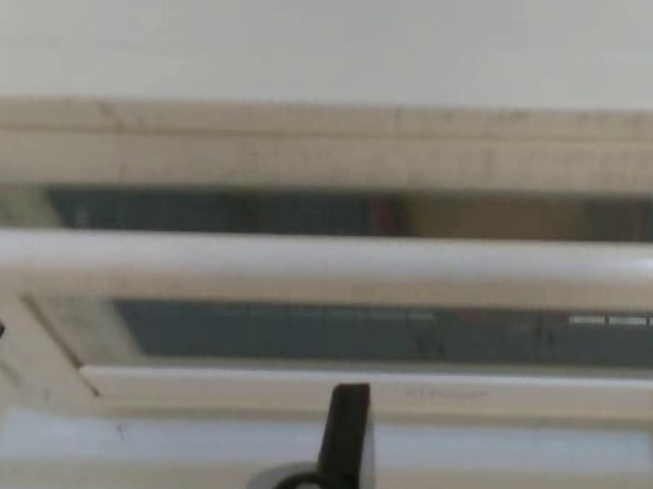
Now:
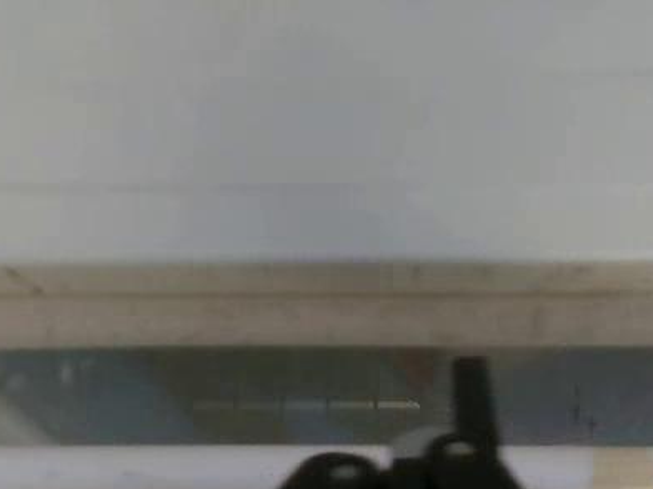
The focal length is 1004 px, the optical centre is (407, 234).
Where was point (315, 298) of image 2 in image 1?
[323, 138]
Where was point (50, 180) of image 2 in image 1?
[130, 45]
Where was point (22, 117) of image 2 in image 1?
[109, 1]
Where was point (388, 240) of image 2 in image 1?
[378, 91]
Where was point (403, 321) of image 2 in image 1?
[388, 163]
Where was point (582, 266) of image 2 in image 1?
[518, 113]
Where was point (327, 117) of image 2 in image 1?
[335, 7]
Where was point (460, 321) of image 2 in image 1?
[430, 163]
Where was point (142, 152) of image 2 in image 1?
[198, 27]
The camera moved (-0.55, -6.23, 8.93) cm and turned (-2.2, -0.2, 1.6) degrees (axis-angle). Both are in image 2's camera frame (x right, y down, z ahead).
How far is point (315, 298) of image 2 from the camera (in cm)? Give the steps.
Same point in image 1: (323, 138)
Lens distortion: small
Corrected for the turn = (323, 138) rotated by (2.2, 0.2, -1.6) degrees = (323, 101)
Shift in y = 101 - 298 = -197 px
Pixels from centre = 101 - 234 = -133 px
Depth = (focal length × move down - pixels from centre × move ahead) / shift = (1004 × (-6.23) - (-133) × 8.93) / (-197) = (-6254.92 - (-1187.69)) / (-197) = -5067.23 / (-197) = 25.7 cm
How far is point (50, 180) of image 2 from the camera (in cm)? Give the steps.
Same point in image 1: (130, 45)
Lens distortion: small
Corrected for the turn = (130, 45) rotated by (2.2, 0.2, -1.6) degrees = (126, 13)
Shift in y = 13 - 180 = -167 px
Pixels from centre = 13 - 234 = -221 px
Depth = (focal length × move down - pixels from centre × move ahead) / shift = (1004 × (-6.23) - (-221) × 8.93) / (-167) = (-6254.92 - (-1973.53)) / (-167) = -4281.39 / (-167) = 25.6 cm
